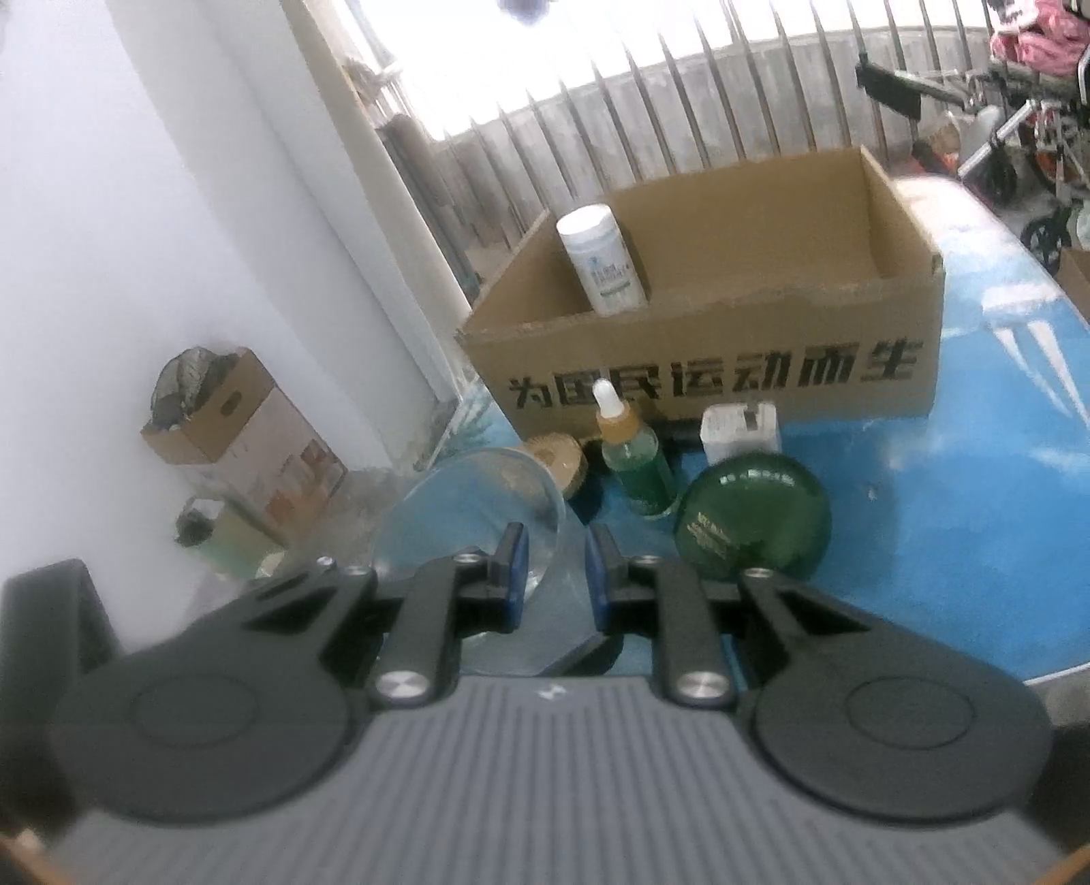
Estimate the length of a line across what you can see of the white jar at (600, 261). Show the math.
Real size ≈ 5.3 cm
Opposite edges: (576, 273), (627, 249)
Apparent size = √((627 − 576)² + (273 − 249)²) = 56 px
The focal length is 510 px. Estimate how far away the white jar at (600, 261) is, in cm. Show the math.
Distance = focal length × real size / apparent size = 510 × 5.3 / 56 = 48.3 cm
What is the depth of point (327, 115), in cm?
92.7
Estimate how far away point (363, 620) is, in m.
0.077
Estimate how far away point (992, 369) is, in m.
0.270
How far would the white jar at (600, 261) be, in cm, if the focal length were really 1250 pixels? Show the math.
Distance = focal length × real size / apparent size = 1250 × 5.3 / 56 = 118.3 cm
